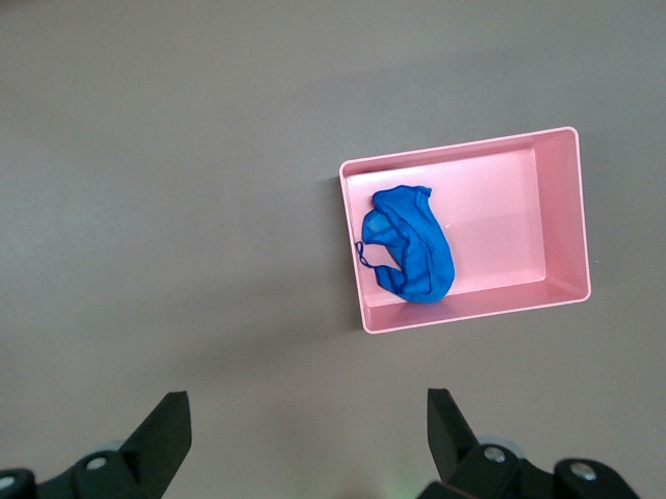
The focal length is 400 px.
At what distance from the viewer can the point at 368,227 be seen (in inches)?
24.87

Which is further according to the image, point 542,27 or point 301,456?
point 301,456

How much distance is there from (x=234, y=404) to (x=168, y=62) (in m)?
0.563

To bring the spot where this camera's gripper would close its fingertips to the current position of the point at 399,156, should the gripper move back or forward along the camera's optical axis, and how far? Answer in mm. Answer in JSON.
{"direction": "forward", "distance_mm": 380}

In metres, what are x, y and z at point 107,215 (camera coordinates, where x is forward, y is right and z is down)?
(0.644, -0.367, -0.057)

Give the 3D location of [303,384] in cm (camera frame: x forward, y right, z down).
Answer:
(67.9, -5.4, 22.5)

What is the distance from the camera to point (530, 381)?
2.216 feet

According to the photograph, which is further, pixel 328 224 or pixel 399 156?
pixel 328 224

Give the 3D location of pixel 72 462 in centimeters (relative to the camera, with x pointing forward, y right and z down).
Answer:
(69.9, -46.1, 37.0)

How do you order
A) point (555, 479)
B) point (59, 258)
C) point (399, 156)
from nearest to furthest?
point (555, 479) < point (399, 156) < point (59, 258)

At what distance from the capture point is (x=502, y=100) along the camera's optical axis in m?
0.618

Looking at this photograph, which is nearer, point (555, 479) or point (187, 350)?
point (555, 479)

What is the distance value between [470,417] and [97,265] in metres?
0.675

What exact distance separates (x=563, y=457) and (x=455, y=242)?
428 mm

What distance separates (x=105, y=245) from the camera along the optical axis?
0.650 m

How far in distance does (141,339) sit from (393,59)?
23.92 inches

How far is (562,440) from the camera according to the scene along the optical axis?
0.688 metres

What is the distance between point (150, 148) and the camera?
0.631 metres

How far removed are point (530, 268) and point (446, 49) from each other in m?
0.368

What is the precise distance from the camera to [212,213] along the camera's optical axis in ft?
2.109

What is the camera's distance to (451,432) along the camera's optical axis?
0.118 metres

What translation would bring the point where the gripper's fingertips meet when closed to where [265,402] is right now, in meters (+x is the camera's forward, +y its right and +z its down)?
(0.520, -0.108, 0.199)

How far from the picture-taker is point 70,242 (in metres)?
0.650

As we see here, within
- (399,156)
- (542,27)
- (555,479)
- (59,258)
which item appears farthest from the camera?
(59,258)

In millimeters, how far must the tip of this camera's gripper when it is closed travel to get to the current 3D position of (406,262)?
477

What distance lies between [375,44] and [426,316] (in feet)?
1.370

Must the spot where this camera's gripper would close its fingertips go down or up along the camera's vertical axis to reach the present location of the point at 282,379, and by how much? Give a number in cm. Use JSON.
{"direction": "down", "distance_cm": 15.8}
